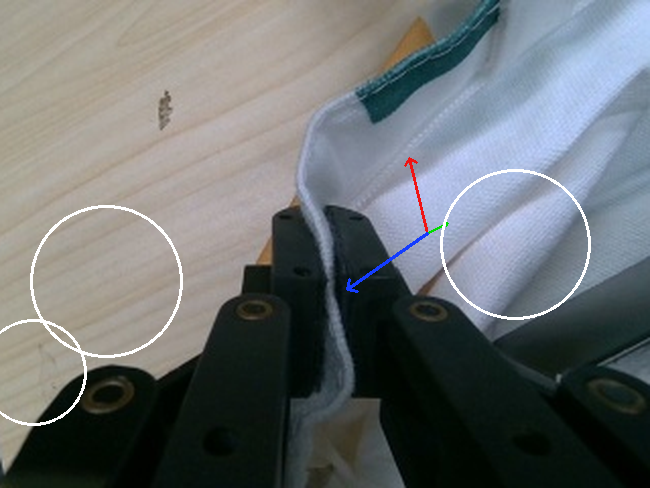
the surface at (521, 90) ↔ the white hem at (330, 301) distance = 81 mm
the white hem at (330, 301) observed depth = 89 mm
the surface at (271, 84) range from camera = 163 mm
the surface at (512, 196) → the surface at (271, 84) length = 95 mm
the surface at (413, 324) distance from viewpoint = 74 mm
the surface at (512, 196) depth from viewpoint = 115 mm
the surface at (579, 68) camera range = 115 mm
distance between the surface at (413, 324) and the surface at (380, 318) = 11 mm
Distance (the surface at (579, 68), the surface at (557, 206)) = 35 mm
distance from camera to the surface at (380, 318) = 84 mm
